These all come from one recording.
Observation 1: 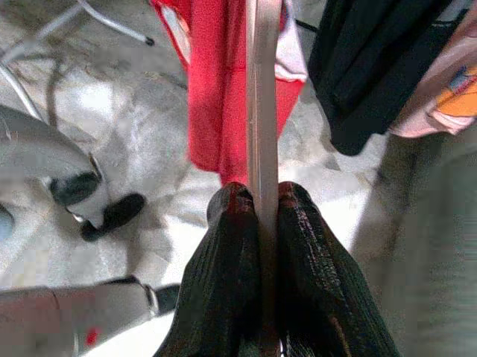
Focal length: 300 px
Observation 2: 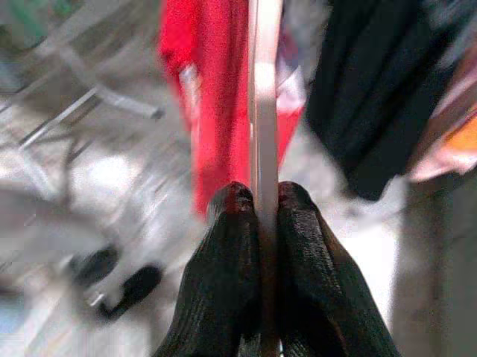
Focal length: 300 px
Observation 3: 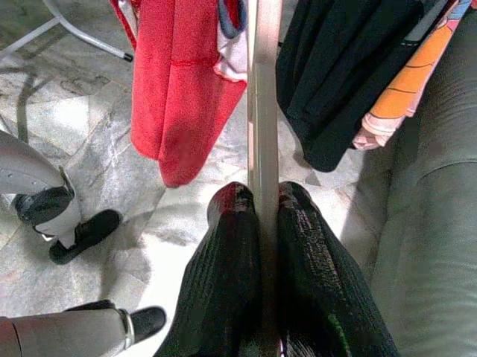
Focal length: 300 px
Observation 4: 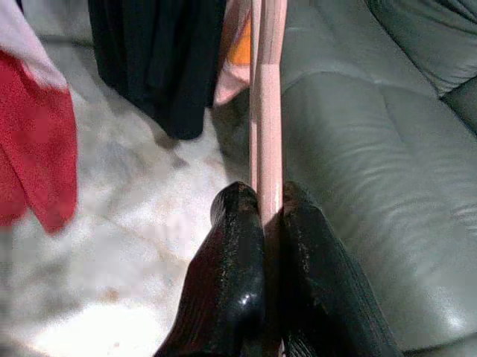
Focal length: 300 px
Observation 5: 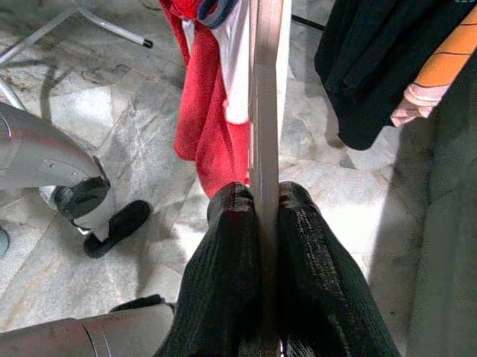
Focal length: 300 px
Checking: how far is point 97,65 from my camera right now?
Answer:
About 99.1cm.
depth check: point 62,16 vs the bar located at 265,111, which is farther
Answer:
Point 62,16.
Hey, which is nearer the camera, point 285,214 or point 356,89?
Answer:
Point 285,214.
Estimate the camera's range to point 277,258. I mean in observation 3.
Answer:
About 7.1cm.
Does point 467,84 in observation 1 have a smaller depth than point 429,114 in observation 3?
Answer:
Yes.
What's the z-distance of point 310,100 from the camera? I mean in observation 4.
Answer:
About 61.5cm.
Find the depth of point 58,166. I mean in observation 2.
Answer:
About 102.4cm.
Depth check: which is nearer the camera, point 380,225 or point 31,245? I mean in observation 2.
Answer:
Point 31,245.
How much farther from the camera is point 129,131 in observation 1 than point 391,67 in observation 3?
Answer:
38.4cm.
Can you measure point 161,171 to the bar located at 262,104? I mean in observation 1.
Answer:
About 85.9cm.
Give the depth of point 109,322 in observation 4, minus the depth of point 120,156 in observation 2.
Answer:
-39.4cm.
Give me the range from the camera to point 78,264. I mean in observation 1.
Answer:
About 80.1cm.
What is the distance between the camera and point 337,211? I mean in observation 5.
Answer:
About 86.0cm.
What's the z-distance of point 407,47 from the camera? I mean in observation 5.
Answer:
About 58.5cm.
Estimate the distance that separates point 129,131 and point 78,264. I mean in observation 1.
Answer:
About 41.3cm.
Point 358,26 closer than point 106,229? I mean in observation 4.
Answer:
No.
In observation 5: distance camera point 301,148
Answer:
About 92.1cm.
